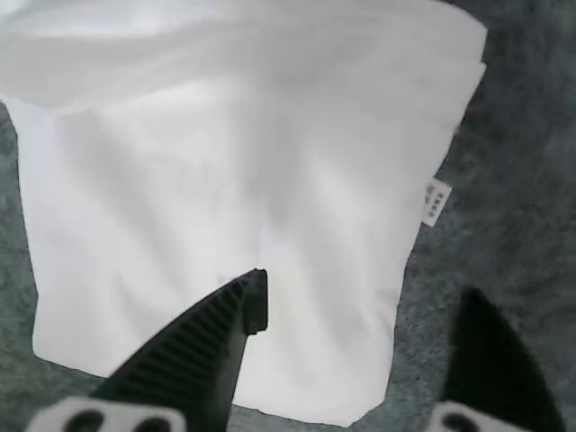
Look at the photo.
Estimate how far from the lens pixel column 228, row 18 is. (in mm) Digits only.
142
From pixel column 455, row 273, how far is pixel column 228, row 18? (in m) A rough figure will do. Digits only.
0.13
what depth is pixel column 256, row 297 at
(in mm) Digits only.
119
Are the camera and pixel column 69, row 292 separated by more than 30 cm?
no
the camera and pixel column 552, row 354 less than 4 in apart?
no
